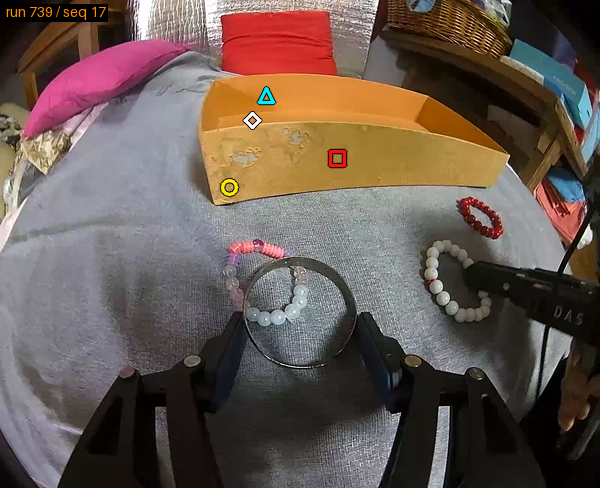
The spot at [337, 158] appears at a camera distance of 6.2 in.
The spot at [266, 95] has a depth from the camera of 10.2 in.
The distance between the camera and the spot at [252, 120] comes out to 10.3 in.
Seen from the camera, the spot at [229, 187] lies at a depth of 6.1 in.
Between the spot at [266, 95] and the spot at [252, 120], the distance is 1.8 in.
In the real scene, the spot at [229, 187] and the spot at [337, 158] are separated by 3.2 in, point to point.
